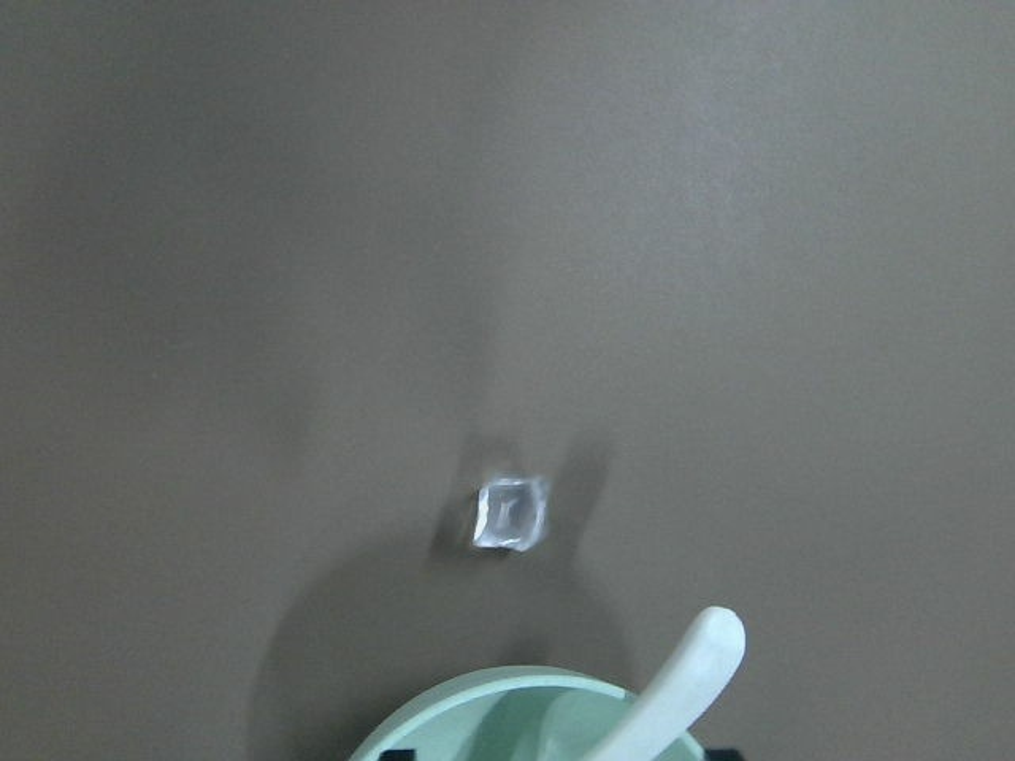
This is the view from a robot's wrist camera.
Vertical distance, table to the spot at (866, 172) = 0.000 metres
